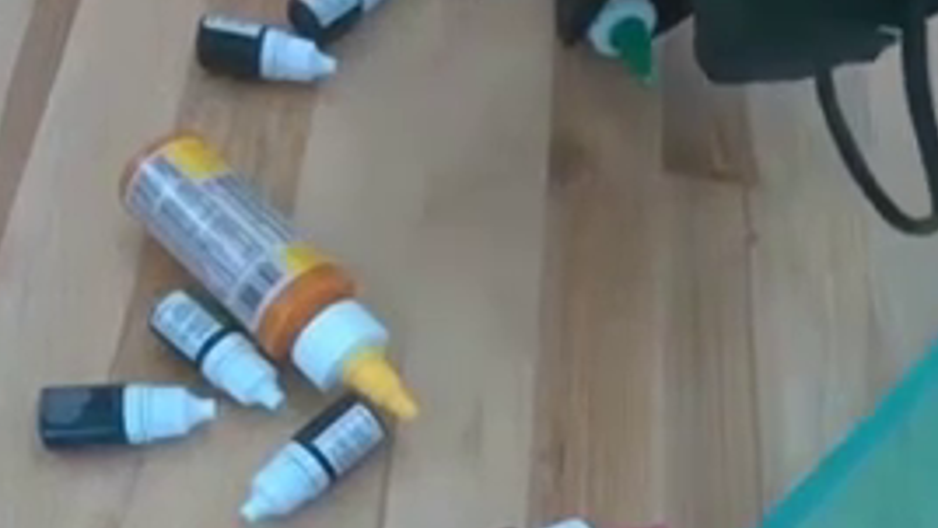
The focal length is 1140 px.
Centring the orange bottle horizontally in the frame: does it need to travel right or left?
Right
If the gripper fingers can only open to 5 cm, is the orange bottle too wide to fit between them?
No
